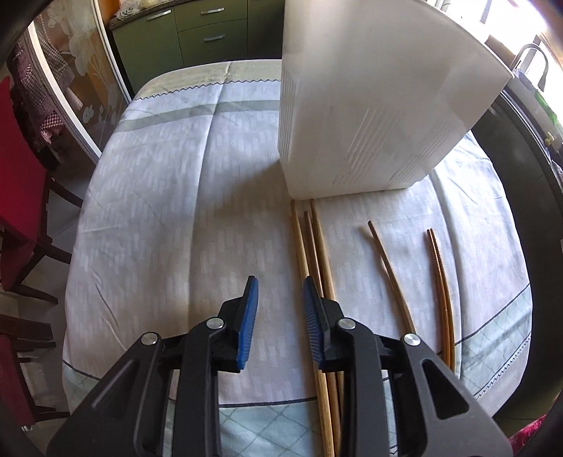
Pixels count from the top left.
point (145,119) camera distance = 206 mm
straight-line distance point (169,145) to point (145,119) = 76 mm
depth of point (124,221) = 156 mm
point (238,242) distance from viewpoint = 157 mm
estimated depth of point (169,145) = 189 mm
